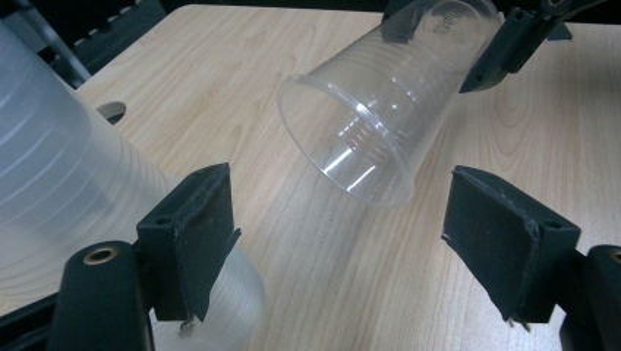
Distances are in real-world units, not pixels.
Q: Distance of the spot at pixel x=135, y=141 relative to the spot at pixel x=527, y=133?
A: Around 348 mm.
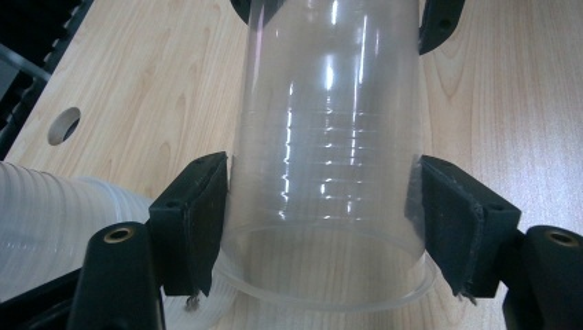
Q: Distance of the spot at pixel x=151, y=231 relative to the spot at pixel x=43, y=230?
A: Around 56 mm.
